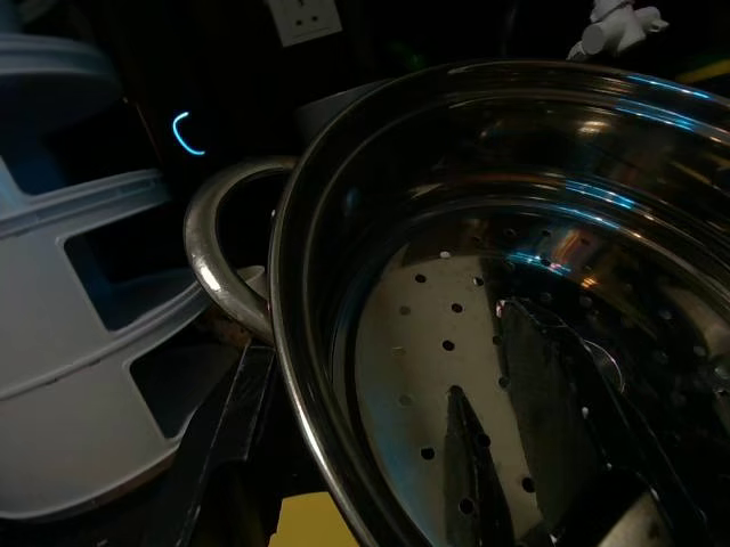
The depth at the point at column 335, row 122 is 11.9 cm.
From the lens, the point at column 71, row 71 is about 34.8 cm away.
In this photo, of the point at column 11, row 193 and the point at column 640, row 154, the one closer to the camera is the point at column 640, row 154.
